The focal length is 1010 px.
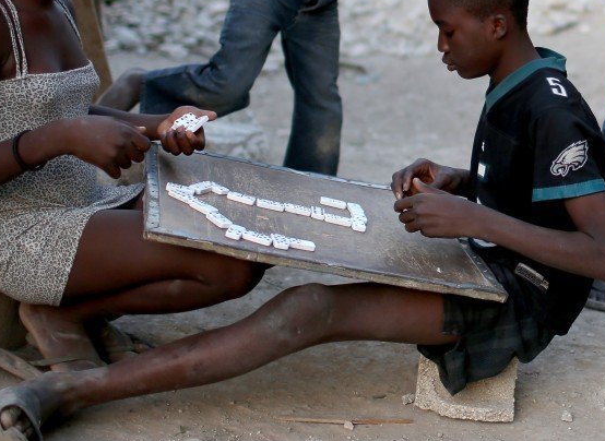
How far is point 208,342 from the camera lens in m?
2.52

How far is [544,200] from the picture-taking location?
2499 mm

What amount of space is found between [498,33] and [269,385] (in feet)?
3.88

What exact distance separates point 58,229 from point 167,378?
1.60ft

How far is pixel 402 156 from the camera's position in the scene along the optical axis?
5.97 m

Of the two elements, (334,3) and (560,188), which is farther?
(334,3)

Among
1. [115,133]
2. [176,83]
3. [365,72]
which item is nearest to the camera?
[115,133]

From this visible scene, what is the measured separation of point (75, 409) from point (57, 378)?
128 millimetres

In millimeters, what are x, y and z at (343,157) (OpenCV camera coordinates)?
(235, -360, 5785)

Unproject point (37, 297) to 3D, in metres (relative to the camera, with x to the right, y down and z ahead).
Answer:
(-0.69, 0.20, 2.70)

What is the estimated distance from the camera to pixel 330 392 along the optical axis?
293cm

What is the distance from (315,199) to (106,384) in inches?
30.6

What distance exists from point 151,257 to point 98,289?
0.65 feet

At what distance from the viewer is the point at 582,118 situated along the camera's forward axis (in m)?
2.48

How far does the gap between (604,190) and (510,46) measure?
1.52 feet

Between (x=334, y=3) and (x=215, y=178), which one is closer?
(x=215, y=178)

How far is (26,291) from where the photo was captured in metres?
2.68

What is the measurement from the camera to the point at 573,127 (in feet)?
8.04

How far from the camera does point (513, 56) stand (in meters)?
2.62

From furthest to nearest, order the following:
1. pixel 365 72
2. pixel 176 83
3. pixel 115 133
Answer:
pixel 365 72
pixel 176 83
pixel 115 133

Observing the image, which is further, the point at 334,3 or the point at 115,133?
the point at 334,3

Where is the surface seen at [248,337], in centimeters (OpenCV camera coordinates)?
(-13, 29, 251)

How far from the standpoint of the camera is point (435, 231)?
2485mm
